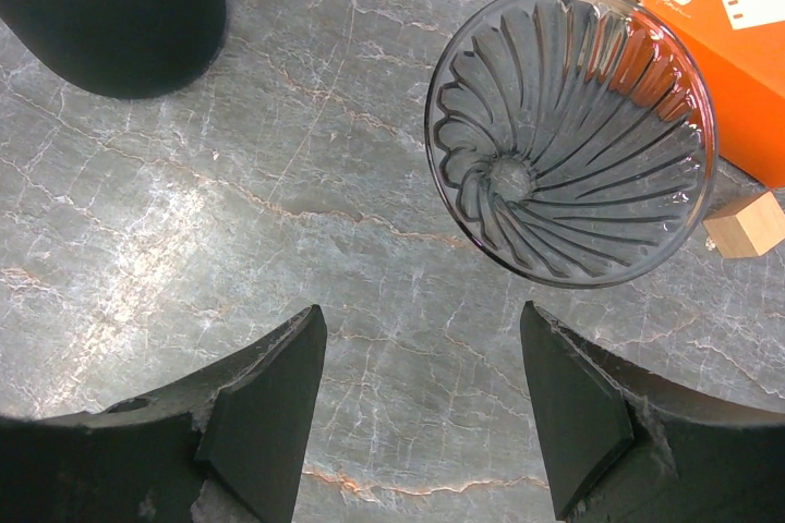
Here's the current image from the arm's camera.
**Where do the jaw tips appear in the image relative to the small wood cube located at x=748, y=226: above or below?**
below

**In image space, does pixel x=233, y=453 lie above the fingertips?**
no

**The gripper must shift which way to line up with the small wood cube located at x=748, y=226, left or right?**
right

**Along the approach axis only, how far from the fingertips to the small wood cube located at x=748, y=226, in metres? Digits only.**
0.084

